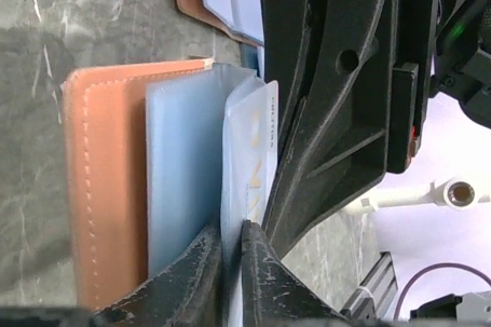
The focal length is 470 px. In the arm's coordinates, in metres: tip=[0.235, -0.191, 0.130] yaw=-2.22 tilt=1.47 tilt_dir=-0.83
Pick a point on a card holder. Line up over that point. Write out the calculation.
Card holder: pixel (107, 193)
Going straight down, the gripper lands at: (2, 273)
Offset right in the image: about -0.053 m (measured parallel to the ground, though from here the point appears right of the landing spot)
Offset up in the image: about -0.008 m (measured parallel to the ground, though from here the point appears above the landing spot)
Image right, in the arm's axes = (cos(yaw), sin(yaw)) = (cos(-2.22), sin(-2.22)) = (-0.605, -0.797)
Image up, in the arm's axes = (-sin(yaw), cos(yaw)) = (0.797, -0.605)
Move = offset right * image right + offset up * image up = -0.053 * (-0.605, -0.797) + (-0.008) * (0.797, -0.605) = (0.026, 0.047) m
Goal = tip + move = (0.235, -0.191) + (0.026, 0.047) = (0.261, -0.144) m
Length of the move = sqrt(0.026^2 + 0.047^2) = 0.054 m
Lined up before moving (within 0.02 m)? 0.054 >= 0.02, so no
